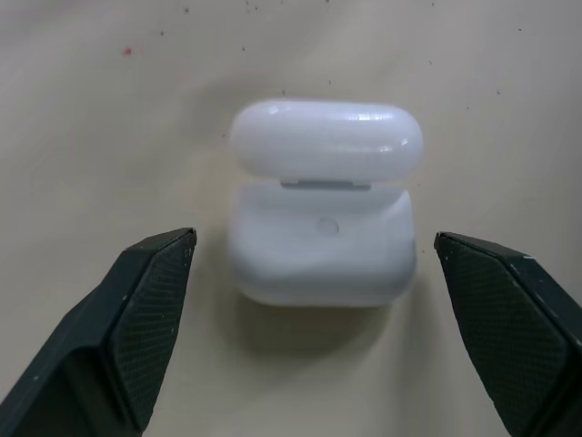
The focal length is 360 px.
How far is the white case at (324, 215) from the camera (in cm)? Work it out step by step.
Physical size ≈ 5.5 cm
Opposite edges: (324, 304), (326, 101)
Size in pixels = √((326 − 324)² + (304 − 101)²) = 203 px
Distance from the camera = focal length × physical size / size in pixels = 360 × 5.5 / 203 = 9.8 cm
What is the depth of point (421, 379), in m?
0.10
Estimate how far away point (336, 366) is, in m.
0.10
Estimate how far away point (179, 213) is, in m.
0.12
